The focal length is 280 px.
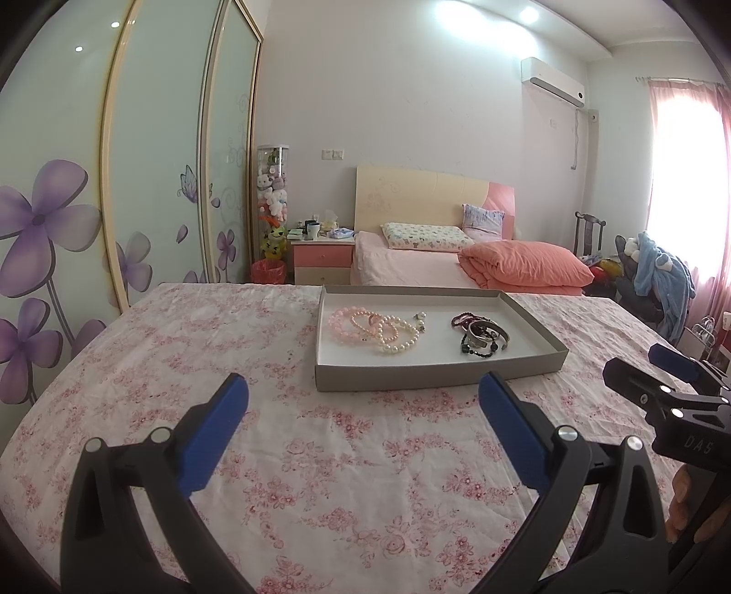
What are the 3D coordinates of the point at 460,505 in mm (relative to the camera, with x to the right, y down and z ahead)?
(74, 159, 163)

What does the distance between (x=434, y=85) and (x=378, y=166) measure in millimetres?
956

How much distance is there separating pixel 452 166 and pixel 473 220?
0.524 meters

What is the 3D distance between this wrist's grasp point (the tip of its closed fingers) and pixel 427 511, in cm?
13.6

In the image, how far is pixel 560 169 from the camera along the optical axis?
88.52 inches

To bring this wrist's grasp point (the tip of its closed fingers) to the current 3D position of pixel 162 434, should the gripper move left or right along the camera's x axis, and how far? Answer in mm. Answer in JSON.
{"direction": "left", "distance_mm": 59}

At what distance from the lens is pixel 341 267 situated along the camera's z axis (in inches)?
82.13

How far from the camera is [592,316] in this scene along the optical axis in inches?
18.69

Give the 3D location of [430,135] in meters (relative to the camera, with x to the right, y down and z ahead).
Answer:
(0.566, -1.396, 2.066)

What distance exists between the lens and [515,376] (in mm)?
300

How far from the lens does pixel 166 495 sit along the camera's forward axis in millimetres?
40

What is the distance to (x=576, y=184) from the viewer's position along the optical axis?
232.3 centimetres

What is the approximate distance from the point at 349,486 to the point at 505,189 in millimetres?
2716

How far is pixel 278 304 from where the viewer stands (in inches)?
17.85

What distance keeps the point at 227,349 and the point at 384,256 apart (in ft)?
4.943

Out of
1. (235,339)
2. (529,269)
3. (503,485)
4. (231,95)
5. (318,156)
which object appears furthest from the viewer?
(318,156)

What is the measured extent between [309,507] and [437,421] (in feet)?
0.475

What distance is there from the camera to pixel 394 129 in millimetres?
2028

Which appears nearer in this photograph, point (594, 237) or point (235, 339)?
point (235, 339)

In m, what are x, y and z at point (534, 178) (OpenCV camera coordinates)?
(1.727, -1.211, 2.280)

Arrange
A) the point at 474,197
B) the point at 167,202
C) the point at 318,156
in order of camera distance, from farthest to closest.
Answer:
the point at 474,197, the point at 318,156, the point at 167,202

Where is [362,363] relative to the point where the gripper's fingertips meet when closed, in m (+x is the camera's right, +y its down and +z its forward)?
(-0.001, 0.043, 0.195)

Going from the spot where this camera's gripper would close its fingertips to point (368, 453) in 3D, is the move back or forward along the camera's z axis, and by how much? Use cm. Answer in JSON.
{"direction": "forward", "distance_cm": 8.2}

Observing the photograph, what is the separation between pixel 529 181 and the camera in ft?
7.504

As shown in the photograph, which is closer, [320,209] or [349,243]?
[349,243]

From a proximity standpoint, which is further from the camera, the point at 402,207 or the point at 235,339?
the point at 402,207

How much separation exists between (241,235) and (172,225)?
0.967 meters
